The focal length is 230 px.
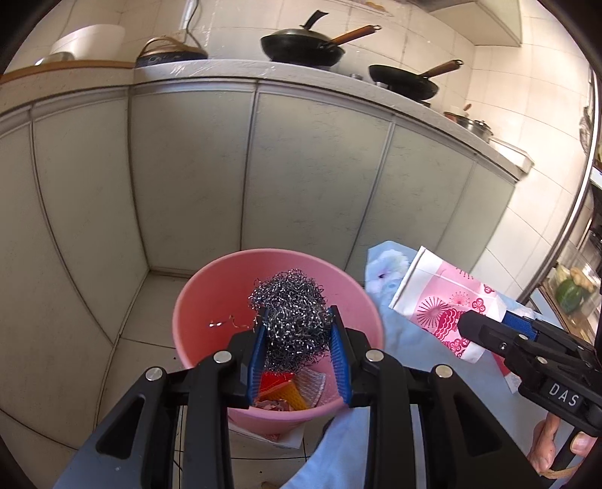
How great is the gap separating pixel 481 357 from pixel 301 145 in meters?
0.631

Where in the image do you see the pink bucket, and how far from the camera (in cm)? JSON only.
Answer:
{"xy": [211, 293], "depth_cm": 27.6}

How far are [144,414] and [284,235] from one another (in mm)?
734

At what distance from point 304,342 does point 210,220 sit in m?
0.678

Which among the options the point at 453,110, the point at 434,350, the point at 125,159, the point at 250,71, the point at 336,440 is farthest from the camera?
the point at 453,110

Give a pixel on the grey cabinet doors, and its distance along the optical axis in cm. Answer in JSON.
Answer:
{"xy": [309, 181], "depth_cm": 66.2}

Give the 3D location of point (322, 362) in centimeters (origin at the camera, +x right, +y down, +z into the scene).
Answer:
(3.9, 17.9, 35.8)

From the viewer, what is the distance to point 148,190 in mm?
604

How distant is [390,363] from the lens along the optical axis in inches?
2.85

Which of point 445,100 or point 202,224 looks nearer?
point 202,224

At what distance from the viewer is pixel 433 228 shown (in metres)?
0.820

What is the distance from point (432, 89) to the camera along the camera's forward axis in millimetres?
634

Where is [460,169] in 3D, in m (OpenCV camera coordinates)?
(0.593, -0.319, 0.661)

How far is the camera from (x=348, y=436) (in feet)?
0.476

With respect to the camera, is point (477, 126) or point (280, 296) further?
point (477, 126)

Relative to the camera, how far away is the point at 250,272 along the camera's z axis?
1.037 feet

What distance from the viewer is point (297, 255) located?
321 millimetres

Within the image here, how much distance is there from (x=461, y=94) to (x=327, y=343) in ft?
5.406

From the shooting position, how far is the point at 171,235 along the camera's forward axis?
714 mm
